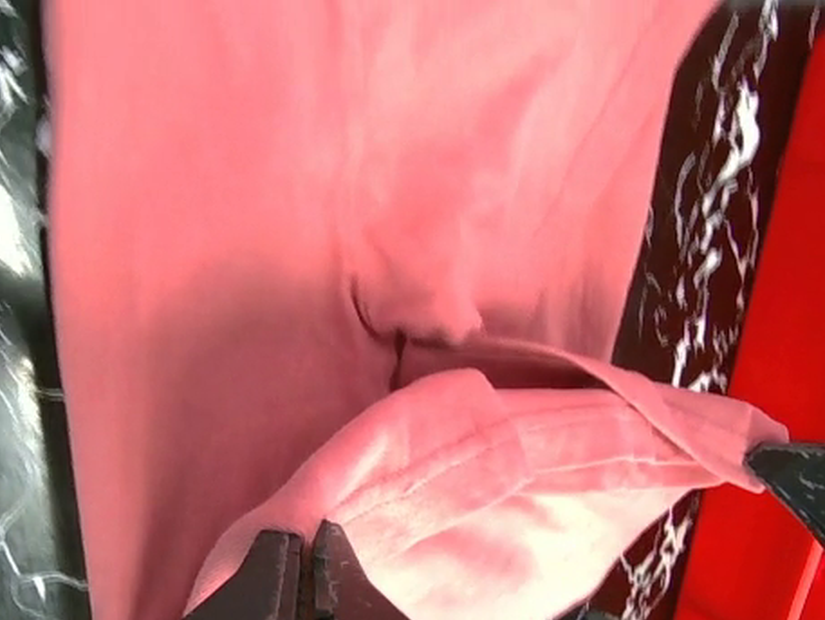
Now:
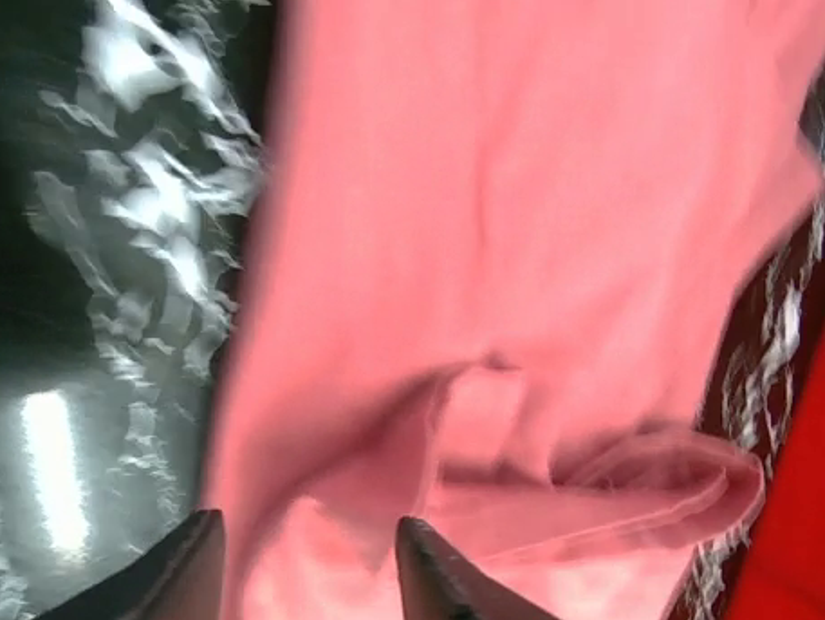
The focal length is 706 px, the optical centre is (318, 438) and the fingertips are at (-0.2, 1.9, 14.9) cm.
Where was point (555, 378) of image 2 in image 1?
[460, 191]
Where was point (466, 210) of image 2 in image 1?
out of view
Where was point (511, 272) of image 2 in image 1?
[383, 48]
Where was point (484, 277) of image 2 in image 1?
[348, 54]
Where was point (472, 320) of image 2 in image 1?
[337, 114]
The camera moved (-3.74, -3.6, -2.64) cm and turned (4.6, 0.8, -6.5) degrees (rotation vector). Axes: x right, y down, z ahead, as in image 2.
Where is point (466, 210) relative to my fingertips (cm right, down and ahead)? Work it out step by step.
Same point in image 1: out of view, so can't triangulate
Estimated depth ~ 21.5 cm
Right of the camera = (x - centre x) * depth / focal length = (466 - 318) * 21.5 / 706 = 4.5 cm
Down from the camera = (y - centre y) * depth / focal length = (210 - 438) * 21.5 / 706 = -6.9 cm
From the fingertips = (right, down, depth) - fingertips = (4.5, -6.9, 21.5) - (-0.2, 1.9, 14.9) = (4.7, -8.8, 6.6) cm
Between the fingers? no
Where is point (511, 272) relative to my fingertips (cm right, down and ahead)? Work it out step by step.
Same point in image 1: (383, 48)
Lens distortion: small
Without the rotation = (383, 48) rotated by (-4.6, -0.8, 6.5) degrees = (410, 128)
Parallax in y = 128 - 272 = -144 px
Pixels from centre = 128 - 438 = -310 px
Depth = (focal length * move down - pixels from centre * move ahead) / parallax = (706 * (-3.6) - (-310) * (-2.64)) / (-144) = (-2541.6 - 818.4) / (-144) = -3360 / (-144) = 23.3 cm
Right of the camera = (x - centre x) * depth / focal length = (511 - 318) * 23.3 / 706 = 6.4 cm
Down from the camera = (y - centre y) * depth / focal length = (272 - 438) * 23.3 / 706 = -5.5 cm
From the fingertips = (right, down, depth) - fingertips = (6.4, -5.5, 23.3) - (-0.2, 1.9, 14.9) = (6.6, -7.4, 8.4) cm
Between the fingers? no
